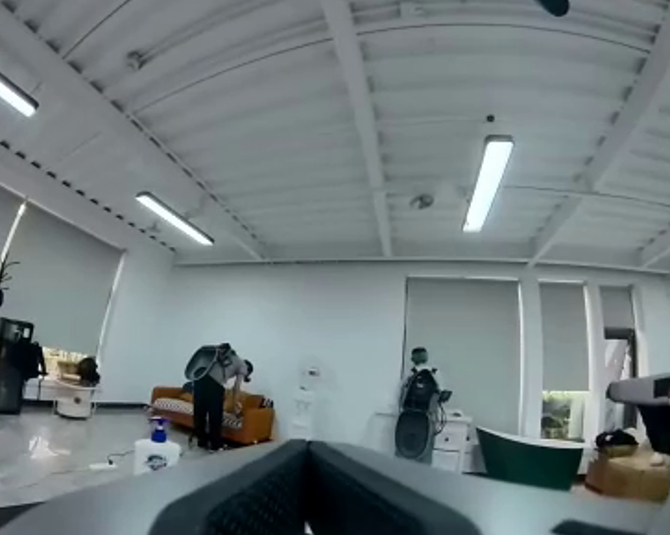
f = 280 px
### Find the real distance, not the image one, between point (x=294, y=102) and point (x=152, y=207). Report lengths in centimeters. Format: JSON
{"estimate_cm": 177.5}

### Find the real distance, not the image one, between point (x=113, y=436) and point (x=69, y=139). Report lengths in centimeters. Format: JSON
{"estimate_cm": 311.9}

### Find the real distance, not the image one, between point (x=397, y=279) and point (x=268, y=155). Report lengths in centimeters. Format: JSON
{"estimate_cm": 232.9}

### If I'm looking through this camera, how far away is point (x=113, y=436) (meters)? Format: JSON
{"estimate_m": 2.045}

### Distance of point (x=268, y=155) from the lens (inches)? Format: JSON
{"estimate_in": 94.6}

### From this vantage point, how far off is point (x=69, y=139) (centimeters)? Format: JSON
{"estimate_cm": 197.6}

